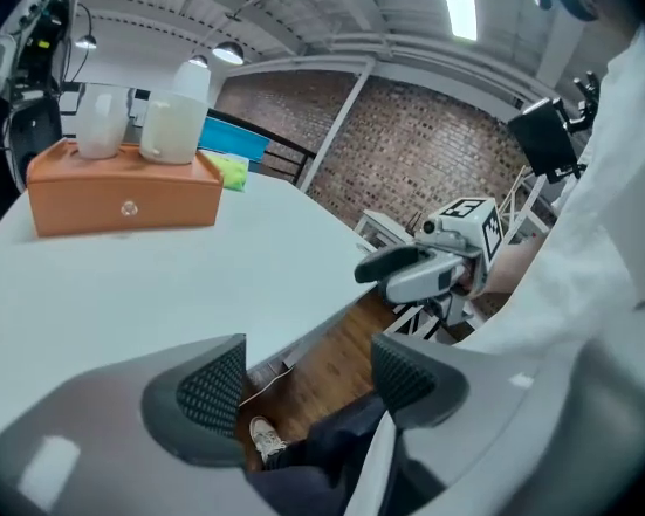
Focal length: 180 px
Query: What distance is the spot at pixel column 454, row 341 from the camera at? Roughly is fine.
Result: 5 feet
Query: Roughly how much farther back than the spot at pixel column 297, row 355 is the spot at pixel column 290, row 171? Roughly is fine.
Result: 6 feet
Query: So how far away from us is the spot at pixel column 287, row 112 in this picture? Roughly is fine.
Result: 9 feet
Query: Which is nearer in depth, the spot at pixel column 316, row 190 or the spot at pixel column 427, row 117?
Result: The spot at pixel column 427, row 117
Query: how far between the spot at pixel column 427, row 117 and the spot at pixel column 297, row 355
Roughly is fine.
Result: 9 feet
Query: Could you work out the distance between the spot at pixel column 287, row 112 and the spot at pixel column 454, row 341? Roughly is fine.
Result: 14 feet
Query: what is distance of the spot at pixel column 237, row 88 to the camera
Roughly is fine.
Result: 11 feet
